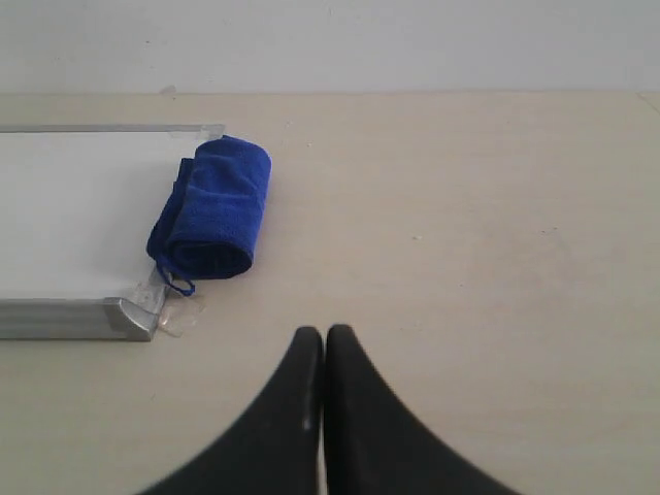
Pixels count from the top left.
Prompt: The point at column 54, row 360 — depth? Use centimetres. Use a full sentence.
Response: The z-distance from the camera to the point at column 54, row 360 is 32.6 centimeters.

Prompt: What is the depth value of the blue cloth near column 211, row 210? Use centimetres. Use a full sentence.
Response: From the lens, the blue cloth near column 211, row 210 is about 38.1 centimeters away.

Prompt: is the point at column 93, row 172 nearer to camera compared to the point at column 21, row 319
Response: Nope

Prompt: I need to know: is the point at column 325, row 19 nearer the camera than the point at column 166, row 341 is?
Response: Nope

